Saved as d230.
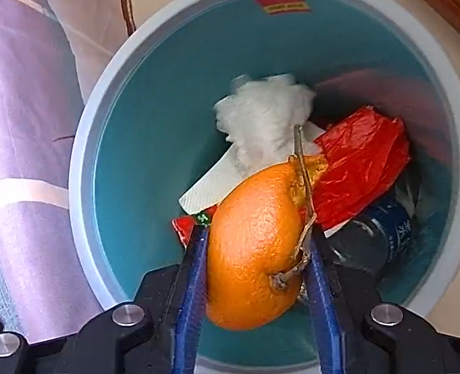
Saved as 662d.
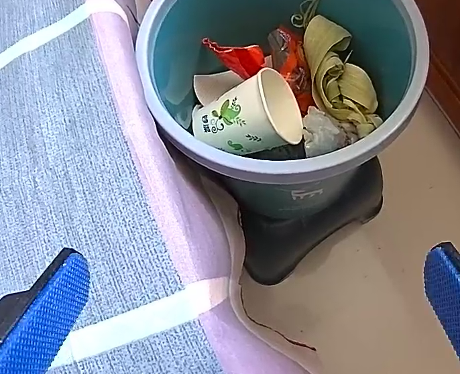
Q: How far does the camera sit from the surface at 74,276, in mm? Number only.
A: 109
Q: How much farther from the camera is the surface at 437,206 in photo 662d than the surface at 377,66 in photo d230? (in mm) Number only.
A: 411
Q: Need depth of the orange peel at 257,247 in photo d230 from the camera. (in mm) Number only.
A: 110
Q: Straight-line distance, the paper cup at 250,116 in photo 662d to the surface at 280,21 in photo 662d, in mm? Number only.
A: 157
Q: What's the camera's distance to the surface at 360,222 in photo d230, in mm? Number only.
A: 311
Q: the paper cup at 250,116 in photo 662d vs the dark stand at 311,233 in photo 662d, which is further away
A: dark stand
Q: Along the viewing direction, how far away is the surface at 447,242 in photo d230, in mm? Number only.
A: 161
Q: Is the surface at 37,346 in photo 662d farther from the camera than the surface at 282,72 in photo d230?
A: No
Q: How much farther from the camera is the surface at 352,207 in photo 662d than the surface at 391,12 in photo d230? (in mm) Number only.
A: 396
